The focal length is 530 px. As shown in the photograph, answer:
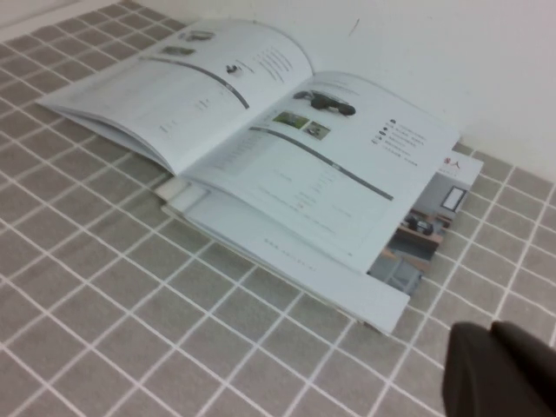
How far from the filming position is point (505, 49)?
1.855ft

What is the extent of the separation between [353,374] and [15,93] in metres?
0.482

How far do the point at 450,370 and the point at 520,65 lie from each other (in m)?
0.539

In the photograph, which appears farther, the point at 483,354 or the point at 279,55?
the point at 279,55

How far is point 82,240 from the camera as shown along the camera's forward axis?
1.540 ft

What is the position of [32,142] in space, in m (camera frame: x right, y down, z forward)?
(-0.252, -0.081, 0.549)

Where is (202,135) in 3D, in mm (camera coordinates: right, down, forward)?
(-78, -91, 566)

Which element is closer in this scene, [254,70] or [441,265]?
[441,265]

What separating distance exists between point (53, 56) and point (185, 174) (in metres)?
0.279

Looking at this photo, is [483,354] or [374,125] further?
[374,125]

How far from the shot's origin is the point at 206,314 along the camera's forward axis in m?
0.432

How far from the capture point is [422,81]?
0.641 metres

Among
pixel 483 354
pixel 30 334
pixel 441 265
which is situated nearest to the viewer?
pixel 483 354

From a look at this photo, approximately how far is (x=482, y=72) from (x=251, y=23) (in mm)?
311

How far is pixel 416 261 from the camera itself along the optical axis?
0.492 metres

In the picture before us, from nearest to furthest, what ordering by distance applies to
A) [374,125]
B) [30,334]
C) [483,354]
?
1. [483,354]
2. [30,334]
3. [374,125]

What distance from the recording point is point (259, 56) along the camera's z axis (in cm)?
66.7

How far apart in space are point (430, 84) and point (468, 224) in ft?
0.620

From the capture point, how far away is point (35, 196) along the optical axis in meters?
0.498

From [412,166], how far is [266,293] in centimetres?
24.5

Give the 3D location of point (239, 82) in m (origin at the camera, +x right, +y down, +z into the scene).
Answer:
(-0.044, -0.163, 0.628)

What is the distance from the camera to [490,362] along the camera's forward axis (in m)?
0.096

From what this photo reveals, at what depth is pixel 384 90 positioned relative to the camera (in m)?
0.676
